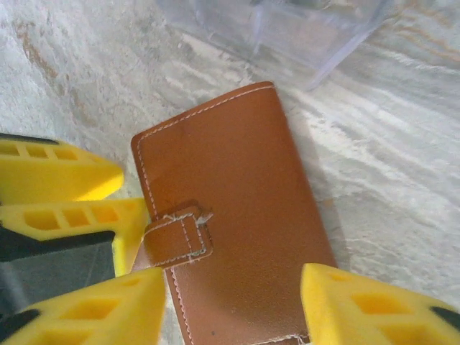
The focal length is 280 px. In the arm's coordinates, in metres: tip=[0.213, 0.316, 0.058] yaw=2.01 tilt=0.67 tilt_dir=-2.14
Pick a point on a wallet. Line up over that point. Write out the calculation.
Wallet: at (232, 235)
Spot straight below the gripper: (255, 265)
Offset right in the picture: about -0.009 m
Offset up in the picture: about 0.012 m
Picture right, in the arm's axes = (cos(yaw), sin(yaw)) = (cos(2.01), sin(2.01)) = (-0.425, 0.905)
Picture up, in the arm's axes = (-sin(yaw), cos(yaw)) = (-0.905, -0.425)
Move = offset right * picture right + offset up * picture up = -0.009 * (-0.425, 0.905) + 0.012 * (-0.905, -0.425) = (-0.007, -0.013) m
New position = tip + move = (0.213, 0.316) + (-0.007, -0.013) = (0.206, 0.303) m
Distance to move = sqrt((-0.007)^2 + (-0.013)^2) = 0.015 m
Lined up already (within 0.02 m)? 0.015 < 0.02, so yes
